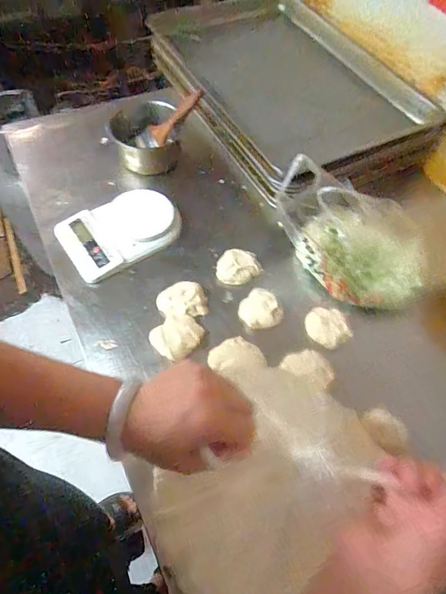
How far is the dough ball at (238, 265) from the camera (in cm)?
70.0
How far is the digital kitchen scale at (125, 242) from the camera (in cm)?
71.4
